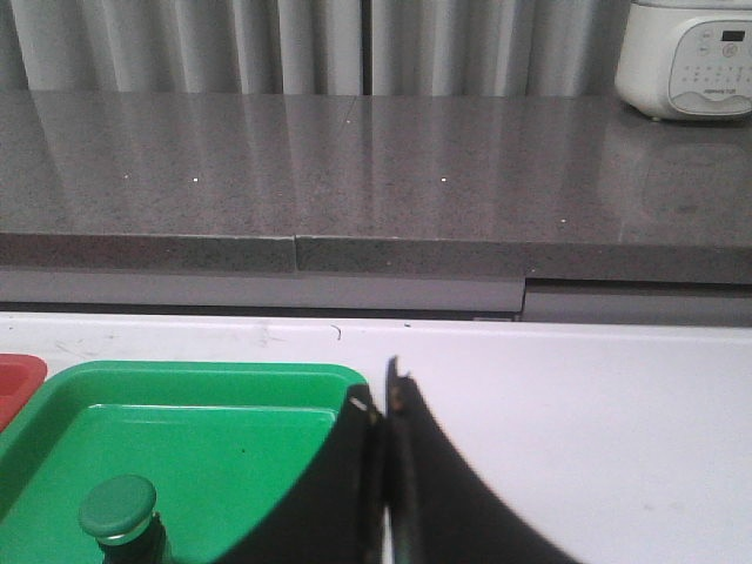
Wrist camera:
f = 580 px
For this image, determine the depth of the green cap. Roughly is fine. about 30 centimetres
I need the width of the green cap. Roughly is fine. about 4 centimetres
